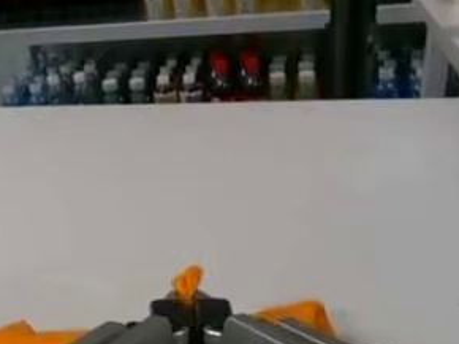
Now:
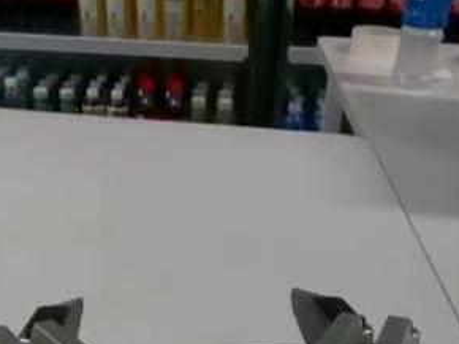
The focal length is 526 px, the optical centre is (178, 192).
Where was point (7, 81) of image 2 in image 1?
[75, 76]
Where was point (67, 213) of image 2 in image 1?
[152, 226]
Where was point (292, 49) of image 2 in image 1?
[381, 9]
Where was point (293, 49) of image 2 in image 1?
[383, 8]
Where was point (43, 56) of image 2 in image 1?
[110, 46]
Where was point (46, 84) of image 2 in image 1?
[115, 75]
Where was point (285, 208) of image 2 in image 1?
[420, 201]
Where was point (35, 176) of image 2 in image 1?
[112, 183]
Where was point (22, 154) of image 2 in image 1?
[96, 157]
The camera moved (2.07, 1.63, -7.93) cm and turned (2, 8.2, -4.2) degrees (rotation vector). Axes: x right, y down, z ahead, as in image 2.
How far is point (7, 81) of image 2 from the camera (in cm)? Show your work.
Same point in image 1: (75, 76)
Lens distortion: small
Without the rotation = (75, 76) rotated by (-2, -8.2, 4.2) degrees = (4, 81)
Disparity in x = 4 - 7 = -3 px, too small to triangulate
Depth ≈ 140.6 cm
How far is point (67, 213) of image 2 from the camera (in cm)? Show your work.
Same point in image 1: (152, 226)
Lens distortion: small
Without the rotation = (152, 226) rotated by (-2, -8.2, 4.2) degrees = (72, 240)
Disparity in y = 240 - 213 = 27 px
Pixels from centre = 240 - 192 = 48 px
Depth = (focal length × move down - pixels from centre × move ahead) / disparity = (526 × 1.63 - 48 × (-7.93)) / 27 = (857.38 - (-380.64)) / 27 = 1238.02 / 27 = 45.9 cm
